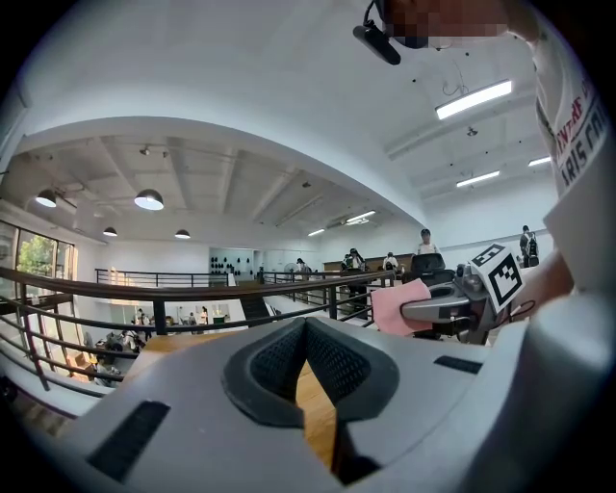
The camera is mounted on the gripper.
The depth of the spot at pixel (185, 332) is 21.6 inches.
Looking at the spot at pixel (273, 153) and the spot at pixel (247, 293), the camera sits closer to the spot at pixel (247, 293).
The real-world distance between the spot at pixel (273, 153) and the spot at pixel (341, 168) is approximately 29.3 inches.
